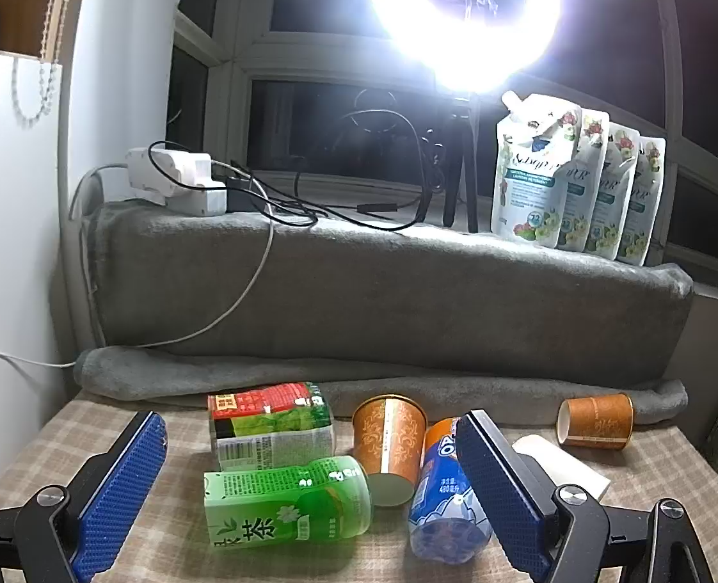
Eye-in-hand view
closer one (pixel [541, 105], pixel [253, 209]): Pixel [253, 209]
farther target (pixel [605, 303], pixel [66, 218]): Pixel [605, 303]
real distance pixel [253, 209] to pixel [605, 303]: 17.3 in
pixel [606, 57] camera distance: 40.4 in
